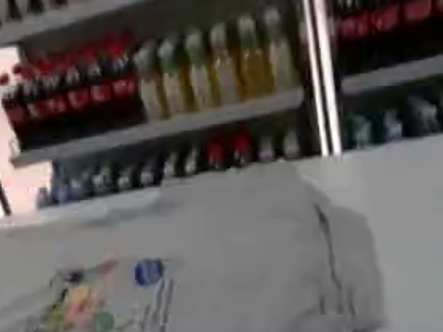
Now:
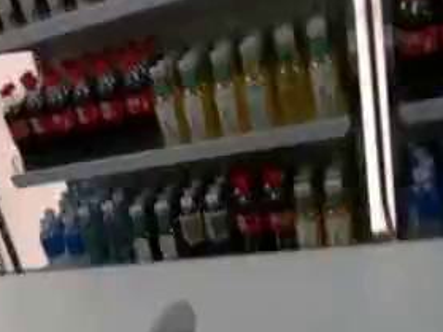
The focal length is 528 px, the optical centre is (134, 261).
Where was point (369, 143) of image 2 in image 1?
[319, 110]
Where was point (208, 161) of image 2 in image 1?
[185, 134]
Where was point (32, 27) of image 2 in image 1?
[26, 22]
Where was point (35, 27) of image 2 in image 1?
[29, 22]
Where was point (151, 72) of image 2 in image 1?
[135, 58]
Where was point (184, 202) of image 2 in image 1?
[167, 170]
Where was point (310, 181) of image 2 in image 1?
[272, 148]
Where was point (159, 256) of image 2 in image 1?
hidden
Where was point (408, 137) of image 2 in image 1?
[348, 108]
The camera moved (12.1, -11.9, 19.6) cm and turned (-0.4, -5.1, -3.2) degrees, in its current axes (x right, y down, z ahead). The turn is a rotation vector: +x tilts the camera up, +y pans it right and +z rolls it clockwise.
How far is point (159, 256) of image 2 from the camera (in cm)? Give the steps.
In image 1: hidden, so can't triangulate
Estimated depth ≈ 144.6 cm
